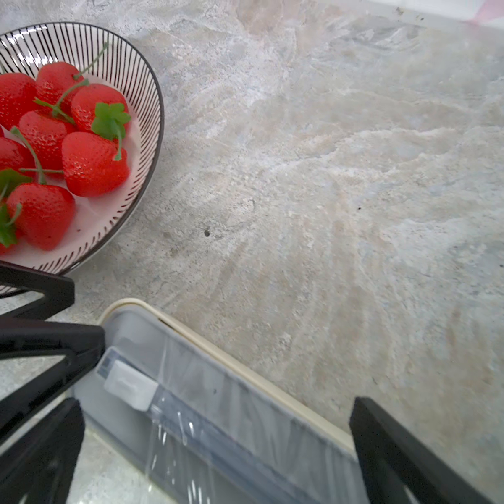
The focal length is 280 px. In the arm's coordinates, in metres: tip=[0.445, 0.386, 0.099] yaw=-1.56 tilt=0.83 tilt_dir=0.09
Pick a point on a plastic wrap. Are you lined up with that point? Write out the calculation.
Plastic wrap: pixel (219, 439)
Going straight down, the gripper lands at: (237, 393)
Offset right in the picture ≈ -0.004 m
Offset up in the picture ≈ -0.011 m
Picture right, in the arm's axes = (cos(yaw), sin(yaw)) = (cos(-1.56), sin(-1.56)) = (0.011, -1.000)
Picture up, in the arm's axes = (-sin(yaw), cos(yaw)) = (1.000, 0.011)
Move = offset right × picture right + offset up × picture up = -0.004 × (0.011, -1.000) + (-0.011) × (1.000, 0.011) = (-0.011, 0.004) m
Target = tip + move = (0.445, 0.386) + (-0.011, 0.004) = (0.434, 0.390) m
Distance to move = √((-0.011)² + 0.004²) = 0.012 m
Lined up (within 0.02 m)? 0.012 < 0.02, so yes
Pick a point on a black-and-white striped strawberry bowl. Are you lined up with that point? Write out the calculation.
Black-and-white striped strawberry bowl: pixel (34, 46)
Going straight down, the gripper lands at: (237, 393)
Offset right in the picture ≈ -0.156 m
Offset up in the picture ≈ 0.237 m
Picture right, in the arm's axes = (cos(yaw), sin(yaw)) = (cos(-1.56), sin(-1.56)) = (0.011, -1.000)
Picture up, in the arm's axes = (-sin(yaw), cos(yaw)) = (1.000, 0.011)
Move = offset right × picture right + offset up × picture up = -0.156 × (0.011, -1.000) + 0.237 × (1.000, 0.011) = (0.235, 0.159) m
Target = tip + move = (0.445, 0.386) + (0.235, 0.159) = (0.680, 0.545) m
Distance to move = √(0.235² + 0.159²) = 0.284 m
Lined up (within 0.02 m)? 0.284 ≥ 0.02, so no
